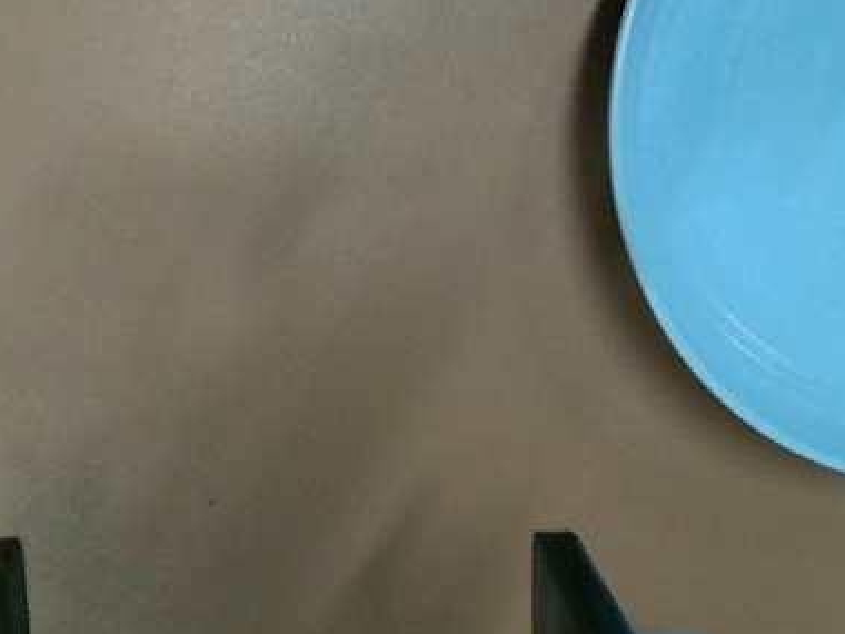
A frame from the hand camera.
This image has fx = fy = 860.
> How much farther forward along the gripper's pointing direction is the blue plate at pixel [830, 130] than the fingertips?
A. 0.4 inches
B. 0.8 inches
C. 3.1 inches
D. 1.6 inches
C.
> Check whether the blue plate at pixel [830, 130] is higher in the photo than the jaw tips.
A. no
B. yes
B.
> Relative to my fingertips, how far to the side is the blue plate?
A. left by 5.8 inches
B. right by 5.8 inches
B.
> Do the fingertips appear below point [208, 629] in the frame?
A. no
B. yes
A.
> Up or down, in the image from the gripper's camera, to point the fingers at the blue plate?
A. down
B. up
B.
